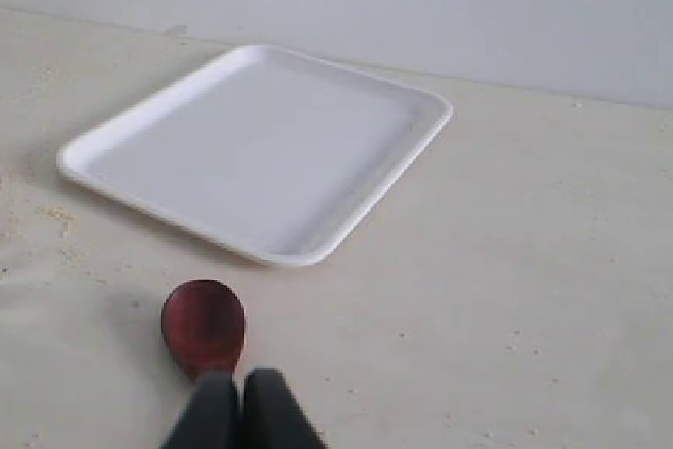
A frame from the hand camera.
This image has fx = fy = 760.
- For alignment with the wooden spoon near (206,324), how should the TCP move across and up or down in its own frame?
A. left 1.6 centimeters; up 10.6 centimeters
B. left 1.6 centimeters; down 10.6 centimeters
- B
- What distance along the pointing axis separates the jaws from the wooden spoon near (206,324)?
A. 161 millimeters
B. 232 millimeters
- B
